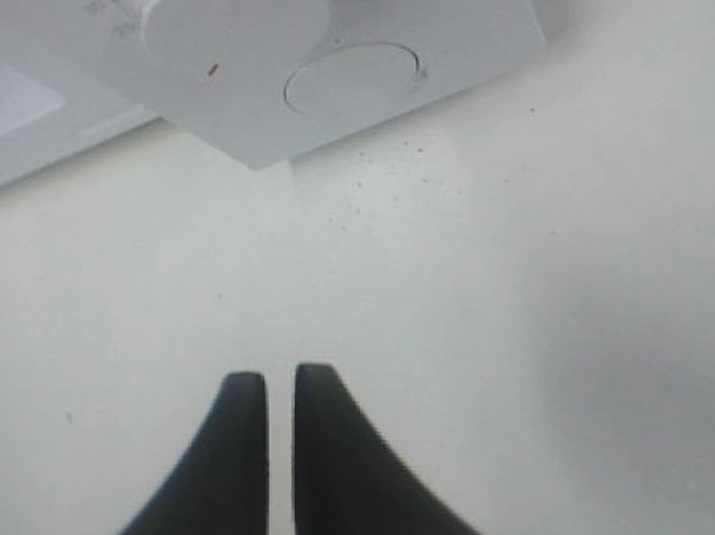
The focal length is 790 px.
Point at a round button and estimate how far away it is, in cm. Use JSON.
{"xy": [355, 78], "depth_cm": 20.6}
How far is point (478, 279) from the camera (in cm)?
22.2
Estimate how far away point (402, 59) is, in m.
0.202
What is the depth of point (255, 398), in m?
0.106
